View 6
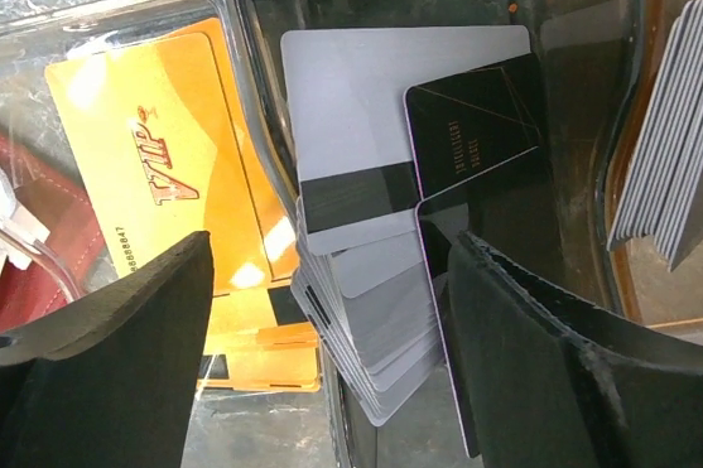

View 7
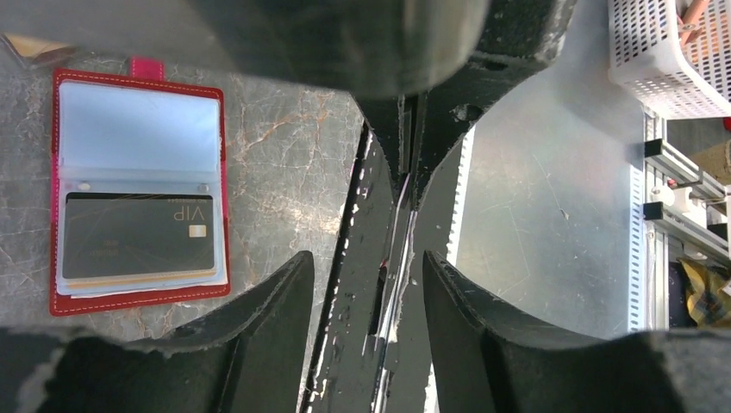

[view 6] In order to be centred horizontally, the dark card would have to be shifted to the left.
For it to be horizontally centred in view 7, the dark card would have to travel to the right.
